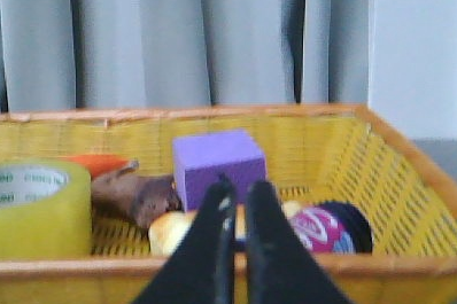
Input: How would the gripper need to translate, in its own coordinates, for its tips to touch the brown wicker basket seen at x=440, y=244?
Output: Right 10.6 centimetres, then down 11.6 centimetres, then forward 14.1 centimetres
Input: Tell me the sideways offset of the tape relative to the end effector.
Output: Left 13.7 centimetres
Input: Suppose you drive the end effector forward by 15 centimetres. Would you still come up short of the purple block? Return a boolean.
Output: True
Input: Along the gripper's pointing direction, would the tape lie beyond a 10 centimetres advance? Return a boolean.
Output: True
